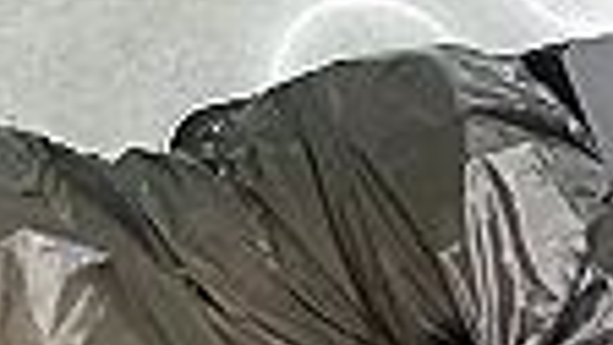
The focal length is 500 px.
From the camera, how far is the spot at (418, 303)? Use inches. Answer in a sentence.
The spot at (418, 303) is at a depth of 4.8 inches.
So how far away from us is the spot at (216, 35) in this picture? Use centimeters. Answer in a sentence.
In this image, the depth of the spot at (216, 35) is roughly 78.3 centimeters.
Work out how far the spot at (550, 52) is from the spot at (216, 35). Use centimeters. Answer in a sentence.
The Euclidean distance from the spot at (550, 52) to the spot at (216, 35) measures 48.9 centimeters.
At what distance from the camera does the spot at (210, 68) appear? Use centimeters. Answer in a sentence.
The spot at (210, 68) sits 77.4 centimeters from the camera.
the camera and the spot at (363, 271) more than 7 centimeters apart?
Yep.
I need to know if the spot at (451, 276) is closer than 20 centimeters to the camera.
Yep.
